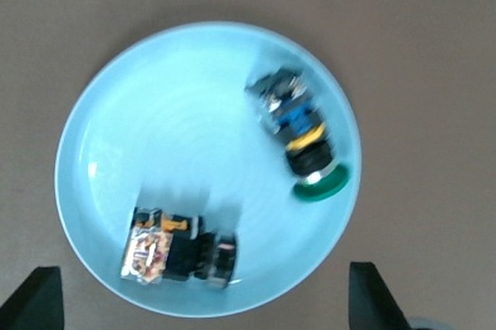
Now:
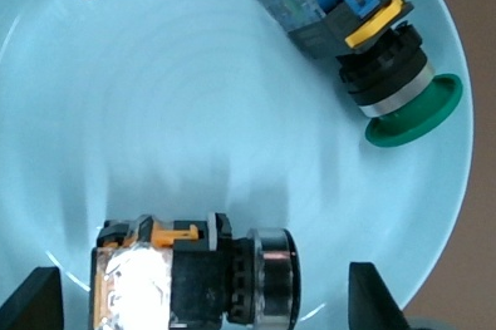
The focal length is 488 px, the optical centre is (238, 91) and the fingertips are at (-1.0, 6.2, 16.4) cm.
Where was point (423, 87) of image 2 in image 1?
[328, 172]
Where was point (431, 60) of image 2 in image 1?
[337, 157]
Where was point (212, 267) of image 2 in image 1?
[191, 247]
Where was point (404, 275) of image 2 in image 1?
[298, 269]
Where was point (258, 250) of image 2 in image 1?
[216, 242]
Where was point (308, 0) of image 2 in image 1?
[272, 120]
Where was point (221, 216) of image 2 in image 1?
[201, 219]
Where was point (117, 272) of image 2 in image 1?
[141, 240]
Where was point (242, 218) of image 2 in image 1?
[212, 220]
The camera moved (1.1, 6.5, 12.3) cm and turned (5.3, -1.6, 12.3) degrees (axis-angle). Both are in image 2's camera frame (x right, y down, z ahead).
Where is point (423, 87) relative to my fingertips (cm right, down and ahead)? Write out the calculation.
Match in image 1: (328, 172)
Lens distortion: small
With the camera's turn undone = (328, 172) rotated by (-5.3, 1.6, -12.3) degrees = (364, 196)
Disparity in y = 196 - 87 = 109 px
Pixels from centre = 196 - 91 = 105 px
Depth = (focal length × move down - pixels from centre × move ahead) / disparity = (488 × 6.5 - 105 × 12.3) / 109 = (3172 - 1291.5) / 109 = 1880.5 / 109 = 17.3 cm
Right of the camera = (x - centre x) × depth / focal length = (423 - 238) × 17.3 / 488 = 6.6 cm
Down from the camera = (y - centre y) × depth / focal length = (87 - 91) × 17.3 / 488 = -0.1 cm
Offset = (right, down, depth) - fingertips = (6.6, -0.1, 17.3) - (-1.0, 6.2, 16.4) = (7.6, -6.3, 0.9) cm
Between the fingers? no
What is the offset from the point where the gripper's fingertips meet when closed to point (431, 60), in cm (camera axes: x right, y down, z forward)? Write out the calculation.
Match in image 1: (337, 157)
Lens distortion: small
With the camera's turn undone = (337, 157) rotated by (-5.3, 1.6, -12.3) degrees = (370, 179)
Disparity in y = 179 - 60 = 119 px
Pixels from centre = 179 - 91 = 88 px
Depth = (focal length × move down - pixels from centre × move ahead) / disparity = (488 × 6.5 - 88 × 12.3) / 119 = (3172 - 1082.4) / 119 = 2089.6 / 119 = 17.6 cm
Right of the camera = (x - centre x) × depth / focal length = (431 - 238) × 17.6 / 488 = 7.0 cm
Down from the camera = (y - centre y) × depth / focal length = (60 - 91) × 17.6 / 488 = -1.1 cm
Offset = (right, down, depth) - fingertips = (7.0, -1.1, 17.6) - (-1.0, 6.2, 16.4) = (8.0, -7.3, 1.2) cm
Between the fingers? no
